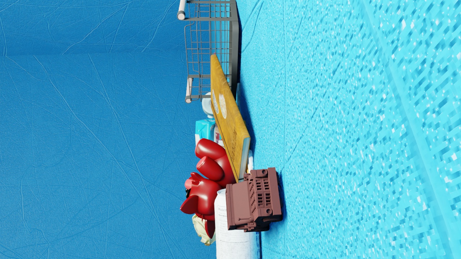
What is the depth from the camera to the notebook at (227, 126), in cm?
70.7
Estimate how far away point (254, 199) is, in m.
0.42
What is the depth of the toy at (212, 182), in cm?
78.8
